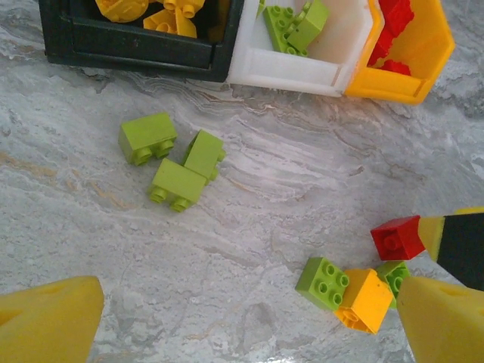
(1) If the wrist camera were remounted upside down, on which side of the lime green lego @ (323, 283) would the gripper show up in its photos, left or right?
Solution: right
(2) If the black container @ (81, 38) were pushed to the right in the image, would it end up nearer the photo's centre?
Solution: yes
